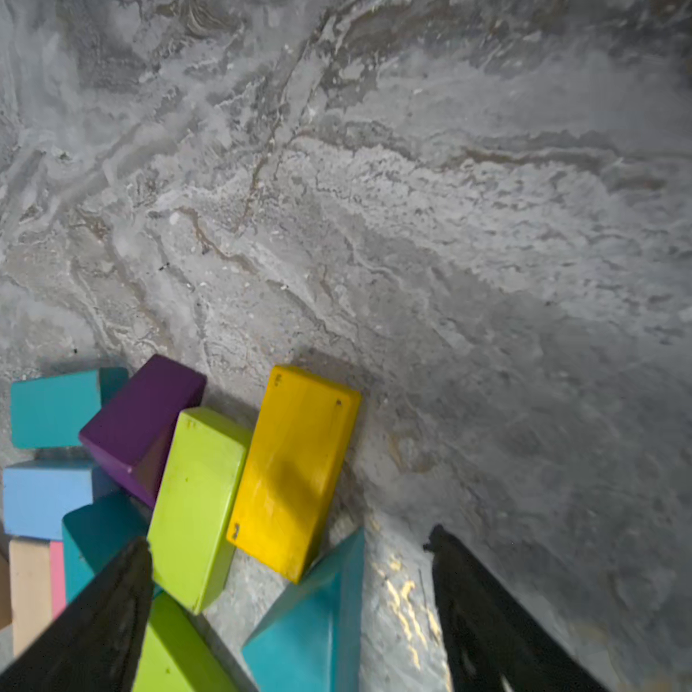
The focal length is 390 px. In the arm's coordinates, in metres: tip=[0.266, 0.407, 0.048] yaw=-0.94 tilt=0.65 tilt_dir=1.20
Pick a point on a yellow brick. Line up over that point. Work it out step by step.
Yellow brick: pixel (298, 467)
Going straight down, the gripper lands at: (331, 519)
Offset right in the image ≈ -0.009 m
Offset up in the image ≈ 0.015 m
Image right, in the arm's axes = (cos(yaw), sin(yaw)) = (cos(-0.94), sin(-0.94)) = (0.590, -0.808)
Image up, in the arm's axes = (-sin(yaw), cos(yaw)) = (0.808, 0.590)
Move = offset right * image right + offset up * image up = -0.009 * (0.590, -0.808) + 0.015 * (0.808, 0.590) = (0.007, 0.016) m
Target = tip + move = (0.266, 0.407) + (0.007, 0.016) = (0.273, 0.423) m
Distance to move = sqrt(0.007^2 + 0.016^2) = 0.017 m
Already lined up (within 0.02 m)? 0.017 < 0.02, so yes
